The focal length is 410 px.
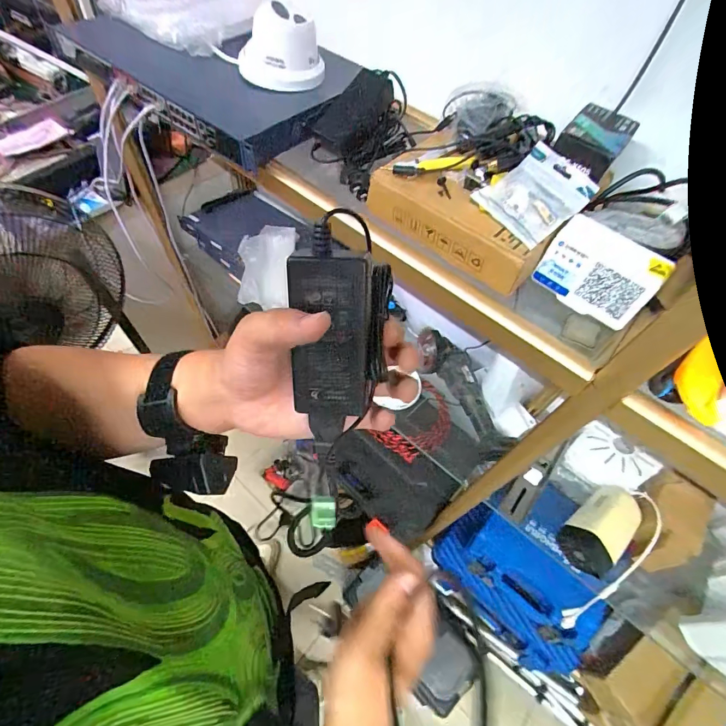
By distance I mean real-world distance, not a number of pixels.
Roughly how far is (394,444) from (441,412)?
7.92 inches

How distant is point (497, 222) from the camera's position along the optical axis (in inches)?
17.01

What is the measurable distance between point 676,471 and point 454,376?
0.45 m

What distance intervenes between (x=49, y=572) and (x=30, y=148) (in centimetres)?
109.1

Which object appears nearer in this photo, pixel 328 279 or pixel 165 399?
pixel 328 279

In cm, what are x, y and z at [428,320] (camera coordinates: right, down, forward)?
(16.3, -10.6, 100.6)

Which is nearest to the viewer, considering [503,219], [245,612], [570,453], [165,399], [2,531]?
[2,531]

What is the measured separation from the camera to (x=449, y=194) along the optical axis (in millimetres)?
457

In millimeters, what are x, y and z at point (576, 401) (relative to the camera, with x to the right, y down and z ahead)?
(230, 42, 439)

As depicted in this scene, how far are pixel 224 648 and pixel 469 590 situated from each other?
919 millimetres

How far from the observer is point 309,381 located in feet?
0.82

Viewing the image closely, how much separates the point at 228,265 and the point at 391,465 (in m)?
0.69

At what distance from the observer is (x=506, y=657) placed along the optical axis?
124.4 cm

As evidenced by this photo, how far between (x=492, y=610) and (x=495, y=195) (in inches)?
40.23

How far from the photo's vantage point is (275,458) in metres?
1.45

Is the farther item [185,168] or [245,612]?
[185,168]

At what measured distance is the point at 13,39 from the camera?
1164mm

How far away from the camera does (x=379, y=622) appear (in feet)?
0.93

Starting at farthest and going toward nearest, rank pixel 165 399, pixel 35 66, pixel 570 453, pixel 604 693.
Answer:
pixel 35 66 > pixel 604 693 > pixel 570 453 > pixel 165 399

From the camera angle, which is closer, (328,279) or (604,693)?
(328,279)

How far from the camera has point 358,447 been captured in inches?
44.55

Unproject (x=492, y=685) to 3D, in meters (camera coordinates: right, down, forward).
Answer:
(0.398, 0.992, 1.248)

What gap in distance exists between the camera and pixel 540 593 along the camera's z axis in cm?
91.9
